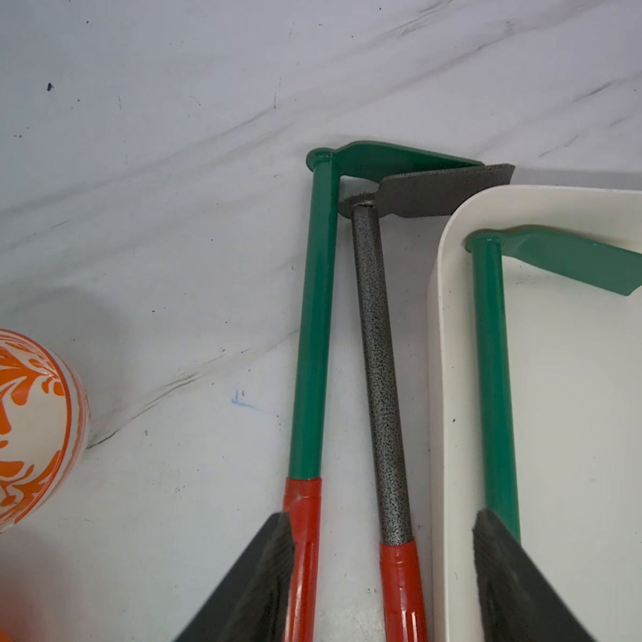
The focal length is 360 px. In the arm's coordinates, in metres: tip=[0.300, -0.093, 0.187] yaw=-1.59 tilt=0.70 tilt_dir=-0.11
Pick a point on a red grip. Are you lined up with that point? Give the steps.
Red grip: pixel (403, 592)
Where the gripper would land if lowered straight down: (346, 452)
Error right in the picture ≈ 0.037 m
Error up in the picture ≈ -0.078 m
Picture right, in the arm's axes = (cos(yaw), sin(yaw)) = (cos(-1.59), sin(-1.59)) = (-0.019, -1.000)
Picture up, in the arm's axes = (-sin(yaw), cos(yaw)) = (1.000, -0.019)
Move = error right × picture right + error up × picture up = 0.037 × (-0.019, -1.000) + (-0.078) × (1.000, -0.019) = (-0.079, -0.036) m
New position = tip + move = (0.300, -0.093) + (-0.079, -0.036) = (0.221, -0.129) m
Distance to move = √((-0.079)² + (-0.036)²) = 0.087 m
Lined up (within 0.02 m)? 0.087 ≥ 0.02, so no
